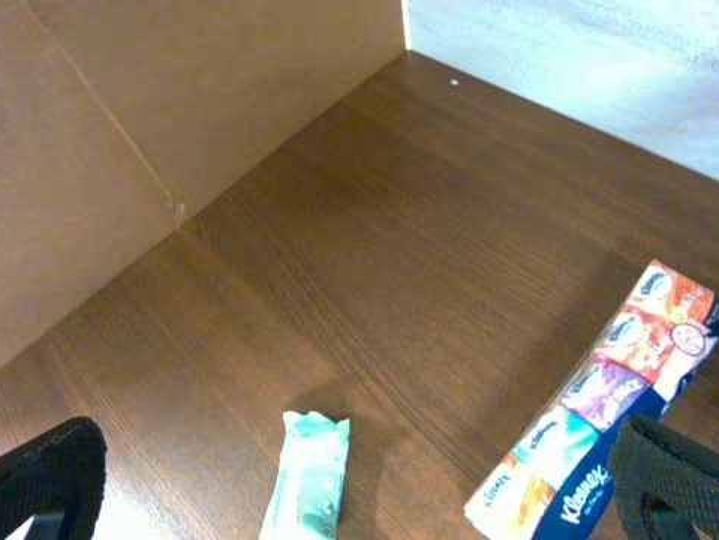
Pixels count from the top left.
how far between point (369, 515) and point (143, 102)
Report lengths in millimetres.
451 mm
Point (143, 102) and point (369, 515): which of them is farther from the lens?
Point (143, 102)
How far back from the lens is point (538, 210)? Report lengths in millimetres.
533 mm
